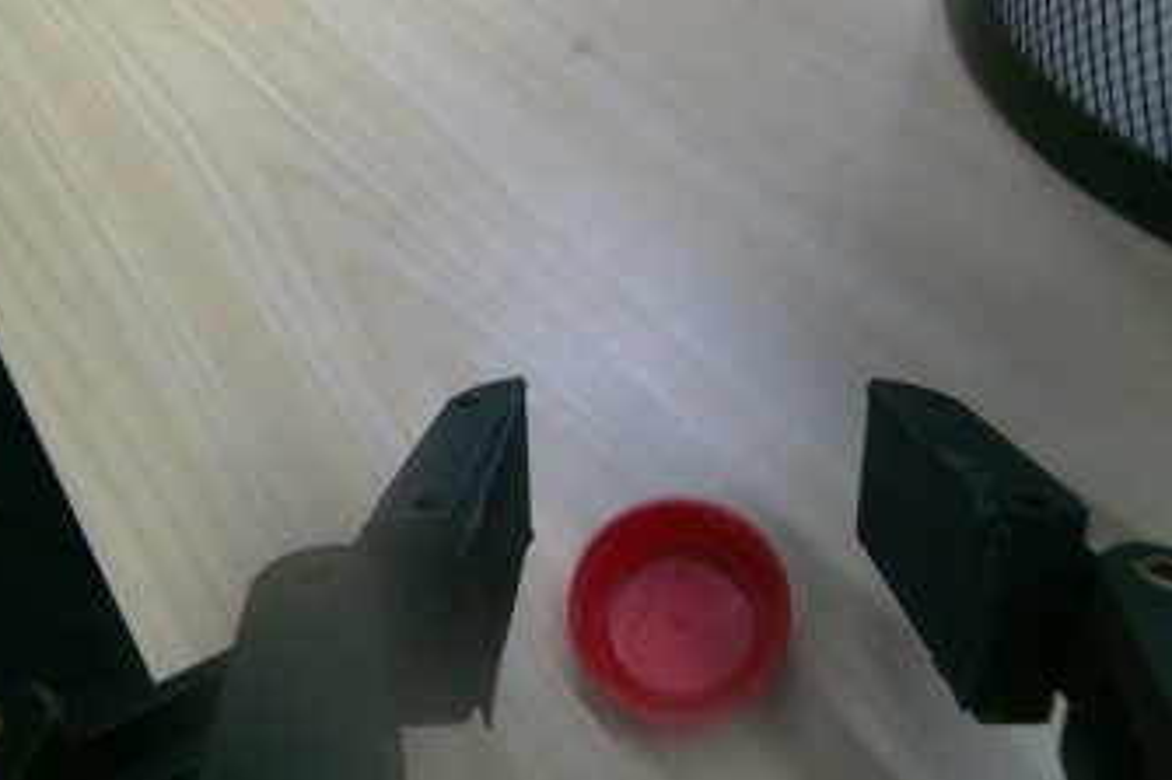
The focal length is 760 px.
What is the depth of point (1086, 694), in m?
0.07
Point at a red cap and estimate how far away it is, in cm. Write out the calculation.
Pixel: (676, 613)
Endpoints: (680, 501), (680, 722)
Span in the image = 722 - 501 = 221 px
True span: about 3.3 cm
Depth = focal length * true span / span in the image = 760 * 3.3 / 221 = 11.3 cm
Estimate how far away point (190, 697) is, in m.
0.06
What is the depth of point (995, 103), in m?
0.17
